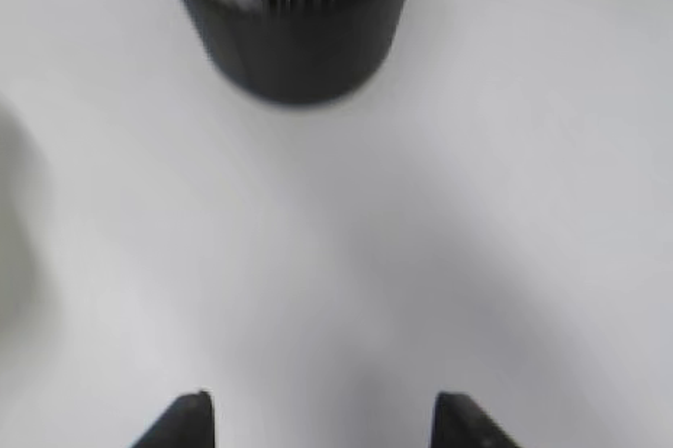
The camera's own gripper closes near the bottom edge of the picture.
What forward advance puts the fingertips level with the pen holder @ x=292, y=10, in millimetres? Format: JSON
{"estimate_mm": 120}
